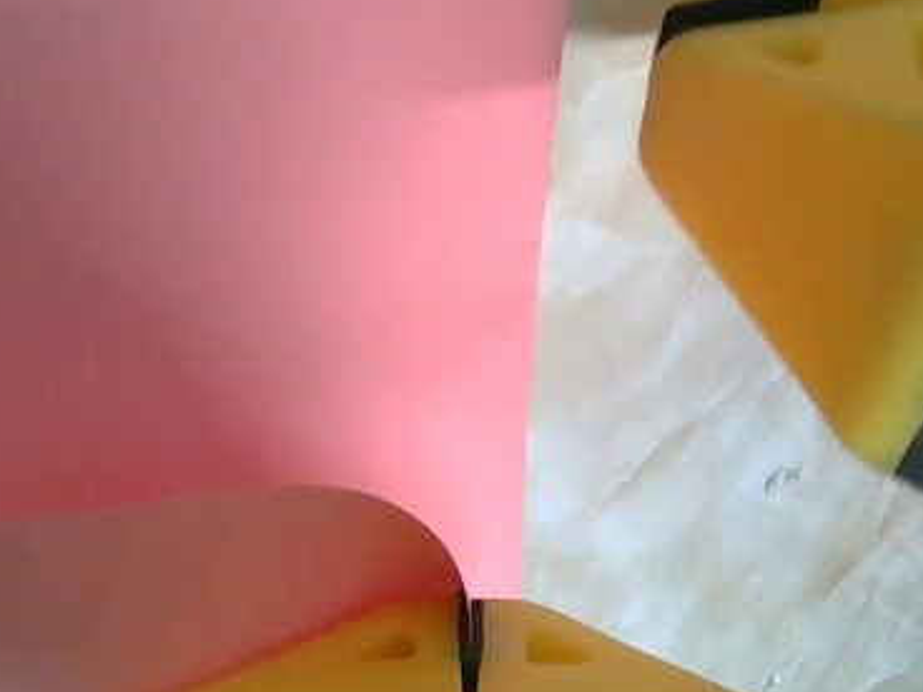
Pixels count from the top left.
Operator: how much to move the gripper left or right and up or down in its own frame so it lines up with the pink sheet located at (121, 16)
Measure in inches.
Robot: left 1.1, up 2.3
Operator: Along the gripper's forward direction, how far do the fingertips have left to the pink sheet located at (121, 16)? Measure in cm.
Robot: 0.8
